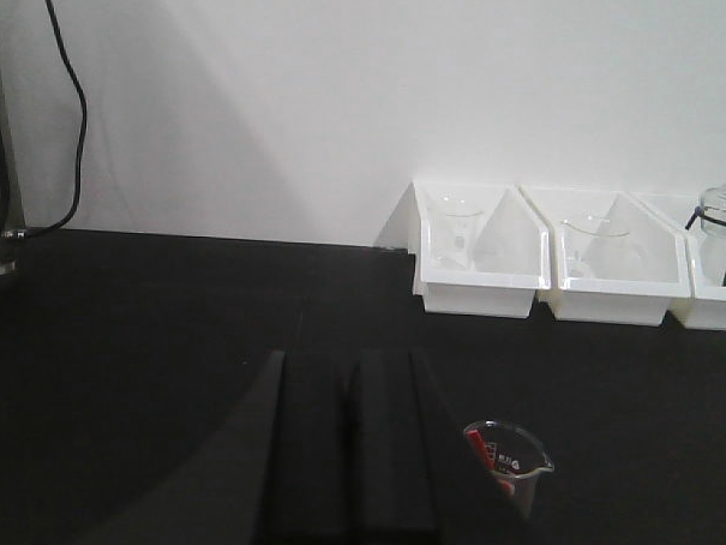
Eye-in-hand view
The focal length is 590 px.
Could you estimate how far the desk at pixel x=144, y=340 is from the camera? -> 25.5 inches
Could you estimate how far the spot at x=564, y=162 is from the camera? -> 34.3 inches
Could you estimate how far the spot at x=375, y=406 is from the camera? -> 3.7 inches
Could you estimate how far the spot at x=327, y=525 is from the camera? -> 3.0 inches
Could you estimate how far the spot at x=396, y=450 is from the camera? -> 3.4 inches
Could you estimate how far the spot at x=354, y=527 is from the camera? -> 2.9 inches
